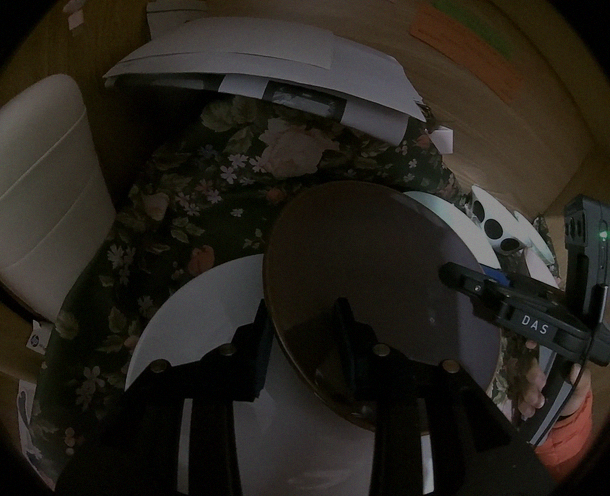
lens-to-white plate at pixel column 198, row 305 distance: 0.114 m
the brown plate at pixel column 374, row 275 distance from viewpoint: 0.159 m
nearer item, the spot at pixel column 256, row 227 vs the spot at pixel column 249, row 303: the spot at pixel column 249, row 303
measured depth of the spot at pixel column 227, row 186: 0.185 m
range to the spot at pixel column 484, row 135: 0.261 m
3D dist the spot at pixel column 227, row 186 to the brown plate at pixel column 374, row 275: 0.136 m
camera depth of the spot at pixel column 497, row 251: 0.266 m
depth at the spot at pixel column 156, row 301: 0.128 m
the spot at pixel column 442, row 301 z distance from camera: 0.152 m
